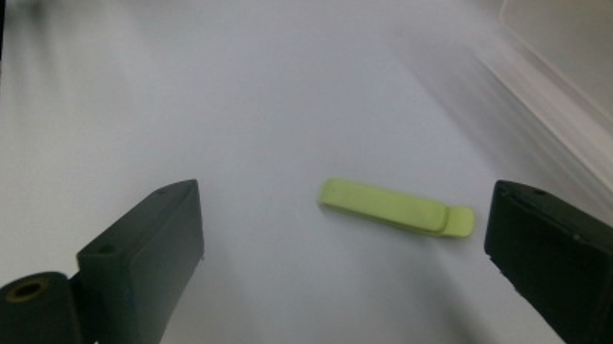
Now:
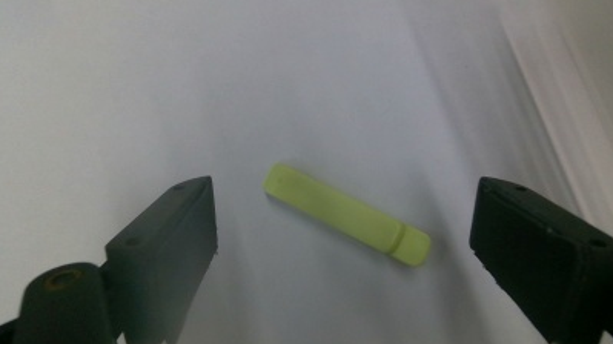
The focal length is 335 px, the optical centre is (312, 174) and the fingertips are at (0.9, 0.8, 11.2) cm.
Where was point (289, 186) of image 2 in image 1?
[342, 193]
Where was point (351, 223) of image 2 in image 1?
[400, 211]
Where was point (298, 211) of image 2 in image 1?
[349, 215]
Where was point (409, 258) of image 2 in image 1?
[459, 231]
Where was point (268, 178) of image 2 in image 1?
[320, 190]
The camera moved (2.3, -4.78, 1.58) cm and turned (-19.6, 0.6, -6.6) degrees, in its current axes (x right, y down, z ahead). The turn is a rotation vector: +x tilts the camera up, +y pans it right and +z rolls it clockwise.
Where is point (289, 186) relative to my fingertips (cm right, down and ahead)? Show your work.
Same point in image 1: (342, 193)
Lens distortion: small
Corrected for the turn = (342, 193) rotated by (19.6, -0.6, 6.6) degrees = (344, 79)
Shift in y = 79 - 186 = -107 px
Pixels from centre = 79 - 174 = -95 px
Depth = (focal length * move down - pixels from centre * move ahead) / shift = (335 * (-4.78) - (-95) * 1.58) / (-107) = (-1601.3 - (-150.1)) / (-107) = -1451.2 / (-107) = 13.6 cm
Right of the camera = (x - centre x) * depth / focal length = (289 - 312) * 13.6 / 335 = -0.9 cm
Down from the camera = (y - centre y) * depth / focal length = (186 - 174) * 13.6 / 335 = 0.5 cm
Offset = (right, down, depth) - fingertips = (-0.9, 0.5, 13.6) - (0.9, 0.8, 11.2) = (-1.8, -0.3, 2.4) cm
Would closing now pinch that exact spot? no
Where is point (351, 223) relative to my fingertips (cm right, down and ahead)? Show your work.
Same point in image 1: (400, 211)
Lens distortion: small
Corrected for the turn = (400, 211) rotated by (19.6, -0.6, 6.6) degrees = (399, 105)
Shift in y = 105 - 223 = -118 px
Pixels from centre = 105 - 174 = -69 px
Depth = (focal length * move down - pixels from centre * move ahead) / shift = (335 * (-4.78) - (-69) * 1.58) / (-118) = (-1601.3 - (-109.02)) / (-118) = -1492.28 / (-118) = 12.6 cm
Right of the camera = (x - centre x) * depth / focal length = (351 - 312) * 12.6 / 335 = 1.5 cm
Down from the camera = (y - centre y) * depth / focal length = (223 - 174) * 12.6 / 335 = 1.8 cm
Offset = (right, down, depth) - fingertips = (1.5, 1.8, 12.6) - (0.9, 0.8, 11.2) = (0.6, 1.0, 1.4) cm
Would closing now pinch that exact spot? maybe
